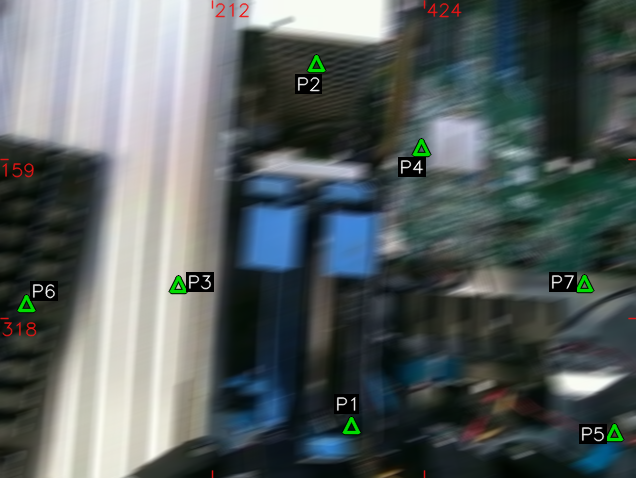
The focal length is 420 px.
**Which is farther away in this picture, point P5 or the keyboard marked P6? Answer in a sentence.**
The keyboard marked P6 is the farther one.

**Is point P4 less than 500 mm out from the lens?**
Yes.

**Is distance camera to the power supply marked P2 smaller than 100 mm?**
No.

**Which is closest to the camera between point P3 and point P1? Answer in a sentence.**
That's point P1.

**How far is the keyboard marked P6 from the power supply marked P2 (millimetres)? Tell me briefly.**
roughly 249 mm

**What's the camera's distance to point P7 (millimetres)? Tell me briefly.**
Somewhere near 339 mm.

